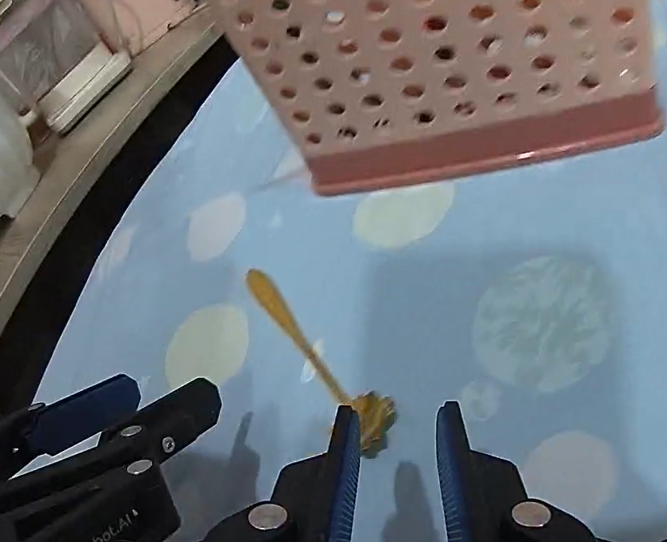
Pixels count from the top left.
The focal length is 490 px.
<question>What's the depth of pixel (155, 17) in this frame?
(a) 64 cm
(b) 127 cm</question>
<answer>a</answer>
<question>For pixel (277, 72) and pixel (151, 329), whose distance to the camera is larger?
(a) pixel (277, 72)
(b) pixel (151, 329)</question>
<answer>b</answer>
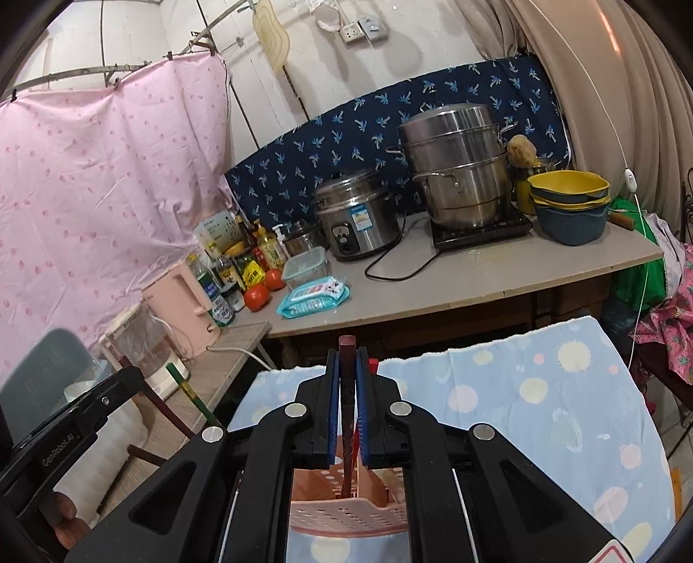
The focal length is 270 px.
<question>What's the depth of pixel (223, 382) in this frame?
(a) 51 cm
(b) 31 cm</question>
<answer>a</answer>
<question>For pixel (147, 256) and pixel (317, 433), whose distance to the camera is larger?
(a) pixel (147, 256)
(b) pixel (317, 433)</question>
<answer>a</answer>
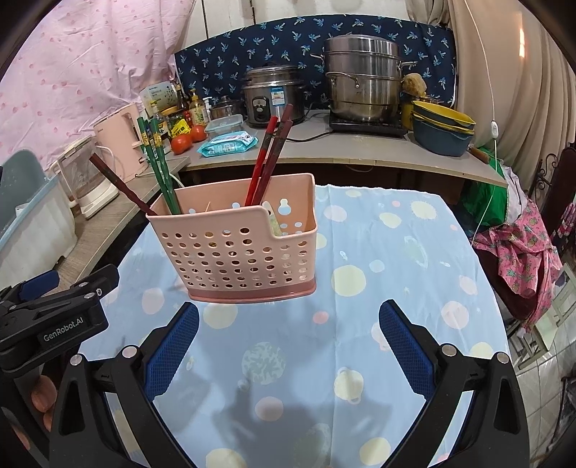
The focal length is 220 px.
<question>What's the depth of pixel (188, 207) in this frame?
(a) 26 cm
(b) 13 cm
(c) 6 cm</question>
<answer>a</answer>
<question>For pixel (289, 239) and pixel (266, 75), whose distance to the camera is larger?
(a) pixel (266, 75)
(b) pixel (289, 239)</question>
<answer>a</answer>
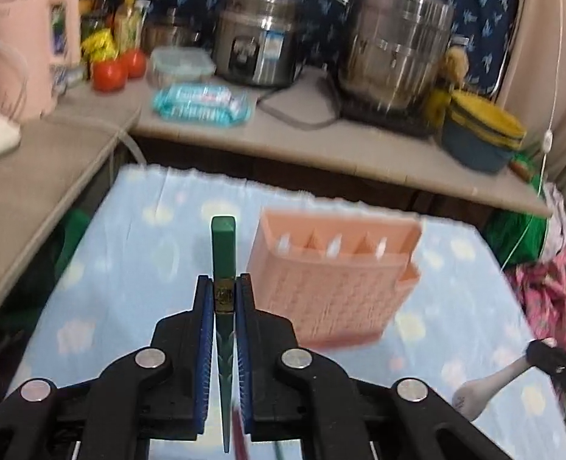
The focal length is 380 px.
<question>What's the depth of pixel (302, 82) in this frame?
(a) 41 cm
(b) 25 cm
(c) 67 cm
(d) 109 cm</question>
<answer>d</answer>
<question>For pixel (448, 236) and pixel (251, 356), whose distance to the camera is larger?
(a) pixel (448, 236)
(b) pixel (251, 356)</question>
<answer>a</answer>
